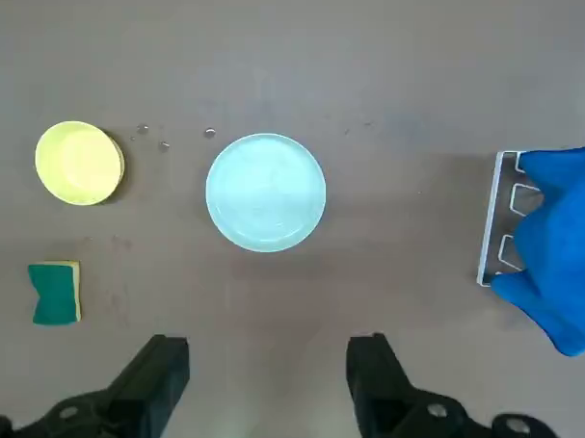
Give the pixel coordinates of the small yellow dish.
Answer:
[79,163]

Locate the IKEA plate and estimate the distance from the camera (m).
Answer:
[266,192], 0.588 m

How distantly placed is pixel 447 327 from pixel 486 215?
208mm

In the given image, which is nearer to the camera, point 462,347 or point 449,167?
point 449,167

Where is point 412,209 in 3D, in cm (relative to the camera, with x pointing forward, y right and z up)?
(60.5, 19.4, 1.5)

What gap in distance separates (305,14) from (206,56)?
0.15 metres

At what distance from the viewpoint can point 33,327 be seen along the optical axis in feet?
2.06

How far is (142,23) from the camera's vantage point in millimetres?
536

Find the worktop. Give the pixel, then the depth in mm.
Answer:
(387, 76), 562 mm

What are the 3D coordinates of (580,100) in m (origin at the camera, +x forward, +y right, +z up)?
(0.577, 0.449, 0.185)

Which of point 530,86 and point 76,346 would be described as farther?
point 76,346

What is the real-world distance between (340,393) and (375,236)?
299 millimetres

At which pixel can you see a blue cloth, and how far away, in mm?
(561, 241), 463 mm

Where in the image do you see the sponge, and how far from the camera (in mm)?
(55, 293), 598 mm

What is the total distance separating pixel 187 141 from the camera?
1.877 ft

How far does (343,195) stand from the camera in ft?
1.96

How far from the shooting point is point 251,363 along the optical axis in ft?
2.14

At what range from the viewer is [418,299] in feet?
2.09

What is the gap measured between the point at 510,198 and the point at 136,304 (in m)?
0.65

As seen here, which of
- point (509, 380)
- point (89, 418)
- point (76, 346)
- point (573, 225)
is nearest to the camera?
point (89, 418)

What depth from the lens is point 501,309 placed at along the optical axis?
64.7 cm

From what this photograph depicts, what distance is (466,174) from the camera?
596 mm
